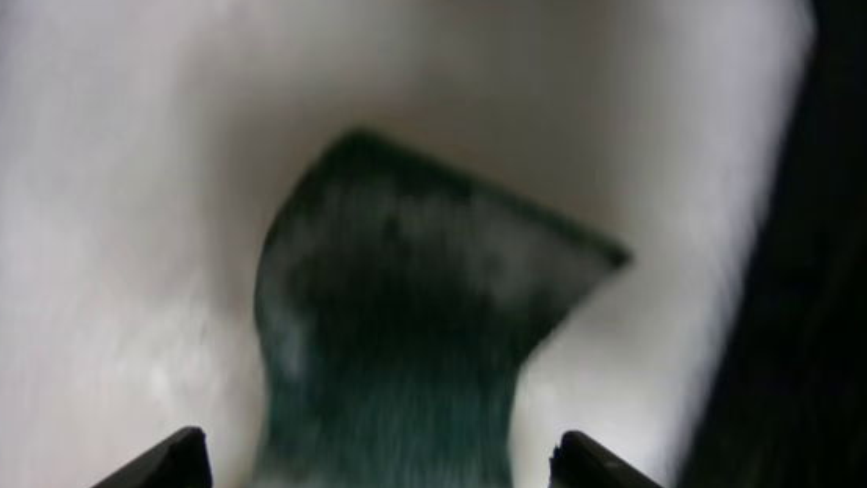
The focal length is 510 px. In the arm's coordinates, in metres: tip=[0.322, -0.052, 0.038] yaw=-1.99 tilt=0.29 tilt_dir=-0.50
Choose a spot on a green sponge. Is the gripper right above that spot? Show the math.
Green sponge: at (394, 355)
Where the gripper would land: (375, 415)
Gap right in the picture: about 0.004 m
Gap up in the picture: about 0.014 m
Picture right, in the arm's axes = (cos(yaw), sin(yaw)) = (cos(-1.99), sin(-1.99)) = (-0.407, -0.913)
Picture up, in the arm's axes = (-sin(yaw), cos(yaw)) = (0.913, -0.407)
Move = gap right * picture right + gap up * picture up = 0.004 * (-0.407, -0.913) + 0.014 * (0.913, -0.407) = (0.011, -0.009) m
New position = tip + move = (0.322, -0.052) + (0.011, -0.009) = (0.333, -0.061) m
Length of the move = sqrt(0.011^2 + (-0.009)^2) = 0.014 m
Lined up (within 0.02 m)? 0.014 < 0.02, so yes
